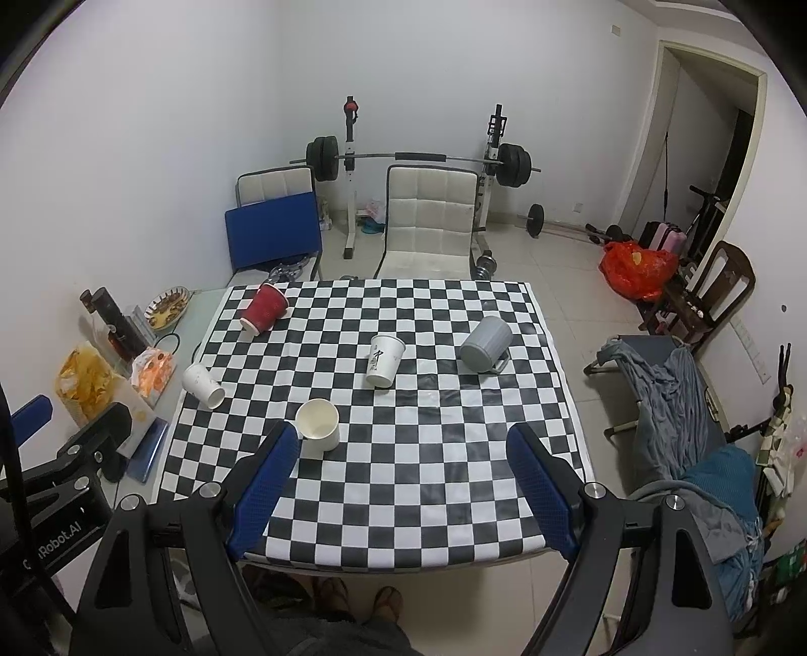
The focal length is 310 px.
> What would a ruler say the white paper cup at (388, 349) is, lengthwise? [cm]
10.7 centimeters
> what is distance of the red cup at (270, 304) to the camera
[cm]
70.9 centimeters
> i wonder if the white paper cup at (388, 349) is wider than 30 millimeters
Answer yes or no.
yes
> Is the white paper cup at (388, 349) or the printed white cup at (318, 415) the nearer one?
the printed white cup
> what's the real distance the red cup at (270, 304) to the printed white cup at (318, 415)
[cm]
34.6 centimeters
